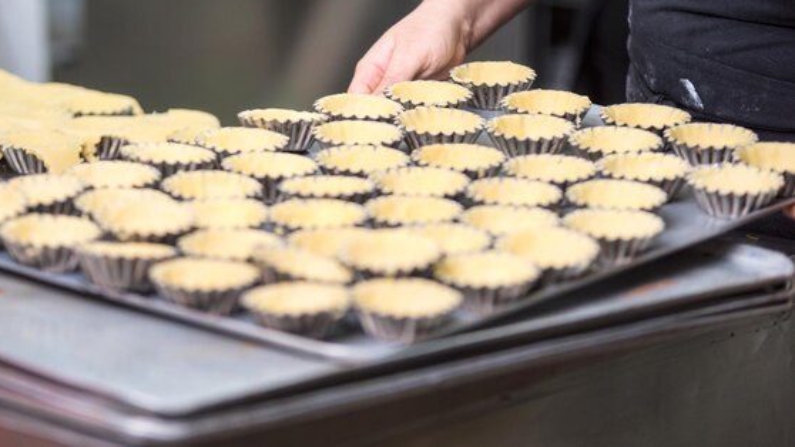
(1) Give me the range from the camera to the pastry dough in cup seen at (x=204, y=282). (in meters)
Solution: 1.40
(2) Say whether the metal baking tray seen at (x=354, y=338) is located less than 0.7 meters from the camera that shot this. Return a boolean.
Solution: False
(3) depth from camera for the yellow dough seen at (x=405, y=298)
(in meters)
Solution: 1.39
(4) Which is at less depth: the spot at (x=778, y=87) or the spot at (x=59, y=276)?
Solution: spot at (x=59, y=276)
